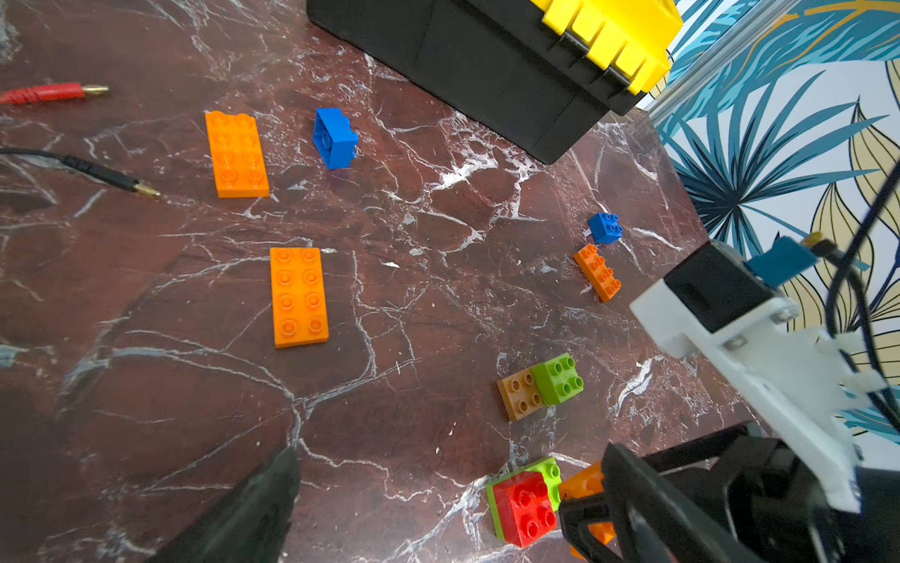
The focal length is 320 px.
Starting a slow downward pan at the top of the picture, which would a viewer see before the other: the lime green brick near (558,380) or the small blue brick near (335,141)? The small blue brick.
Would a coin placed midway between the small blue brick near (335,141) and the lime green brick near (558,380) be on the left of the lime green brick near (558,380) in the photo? Yes.
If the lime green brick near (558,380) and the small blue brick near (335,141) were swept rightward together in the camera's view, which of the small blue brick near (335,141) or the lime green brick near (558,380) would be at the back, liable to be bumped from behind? The small blue brick.
